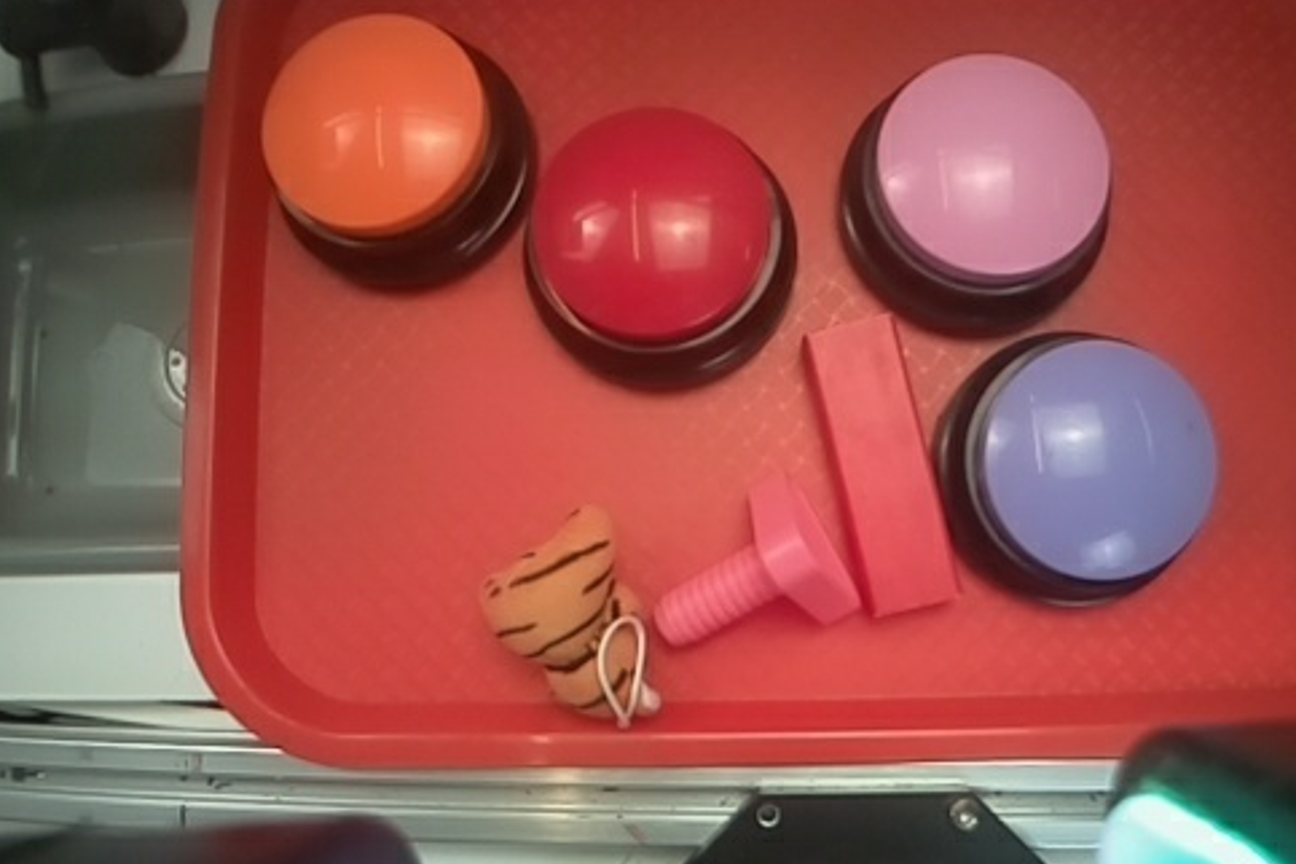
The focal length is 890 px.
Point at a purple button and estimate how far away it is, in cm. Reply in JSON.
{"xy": [1093, 457], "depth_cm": 26.1}
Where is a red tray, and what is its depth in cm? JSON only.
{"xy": [776, 725], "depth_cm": 28.4}
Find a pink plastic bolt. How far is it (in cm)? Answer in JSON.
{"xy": [760, 570], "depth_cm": 28.2}
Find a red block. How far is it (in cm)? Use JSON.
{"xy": [878, 468], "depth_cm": 28.3}
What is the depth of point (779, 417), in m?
0.299
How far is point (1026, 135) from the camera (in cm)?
26.2
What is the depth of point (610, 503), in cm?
29.9
